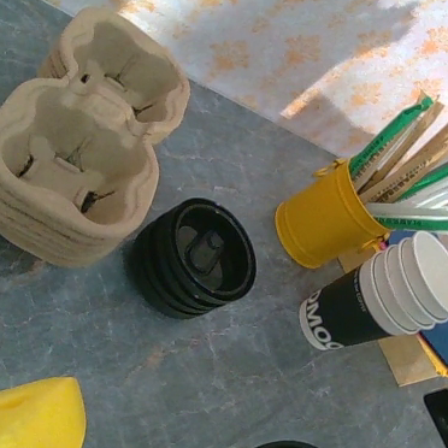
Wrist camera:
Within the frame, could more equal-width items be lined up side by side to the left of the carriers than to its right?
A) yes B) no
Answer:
B
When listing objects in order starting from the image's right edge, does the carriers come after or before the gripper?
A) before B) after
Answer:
B
